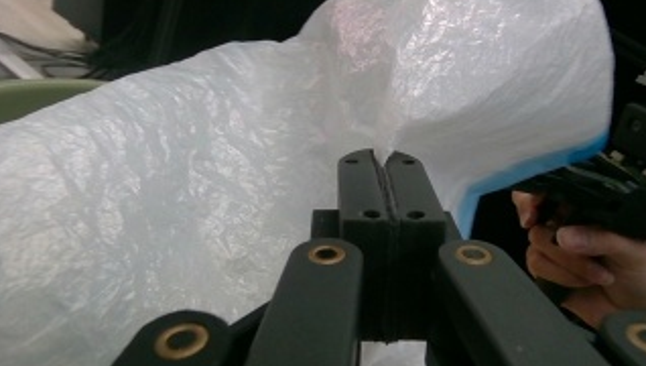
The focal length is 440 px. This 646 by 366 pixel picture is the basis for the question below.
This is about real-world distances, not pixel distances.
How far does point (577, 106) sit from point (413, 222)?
9.0 centimetres

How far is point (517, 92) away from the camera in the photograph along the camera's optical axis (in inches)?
4.94

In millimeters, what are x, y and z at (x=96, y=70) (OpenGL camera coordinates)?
(-923, 460, -1860)

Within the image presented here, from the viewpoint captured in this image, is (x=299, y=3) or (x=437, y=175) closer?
(x=437, y=175)

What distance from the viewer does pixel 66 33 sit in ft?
6.75

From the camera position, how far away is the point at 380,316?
0.09 m

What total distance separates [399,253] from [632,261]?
0.762 ft

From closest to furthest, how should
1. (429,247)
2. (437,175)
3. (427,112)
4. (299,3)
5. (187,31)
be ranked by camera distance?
(429,247) → (427,112) → (437,175) → (299,3) → (187,31)

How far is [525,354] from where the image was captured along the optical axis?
51mm

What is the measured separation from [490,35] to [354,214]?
0.08m

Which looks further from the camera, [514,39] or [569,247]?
[569,247]

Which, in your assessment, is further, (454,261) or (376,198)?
(376,198)

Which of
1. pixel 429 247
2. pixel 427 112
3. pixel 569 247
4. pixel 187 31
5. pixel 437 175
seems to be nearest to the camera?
pixel 429 247

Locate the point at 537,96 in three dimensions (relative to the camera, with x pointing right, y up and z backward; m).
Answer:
(0.064, 0.026, -0.129)

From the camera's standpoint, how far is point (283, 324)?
0.06 meters

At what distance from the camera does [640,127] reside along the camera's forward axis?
0.23m

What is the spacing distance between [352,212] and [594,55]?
4.21 inches

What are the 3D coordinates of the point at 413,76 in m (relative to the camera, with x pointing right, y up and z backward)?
(0.025, 0.030, -0.122)

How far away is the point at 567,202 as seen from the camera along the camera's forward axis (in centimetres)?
23.6

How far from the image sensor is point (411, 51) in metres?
0.13

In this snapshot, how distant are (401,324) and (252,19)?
5.268 ft

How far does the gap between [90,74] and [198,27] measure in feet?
1.93

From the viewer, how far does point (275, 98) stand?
16.9 centimetres
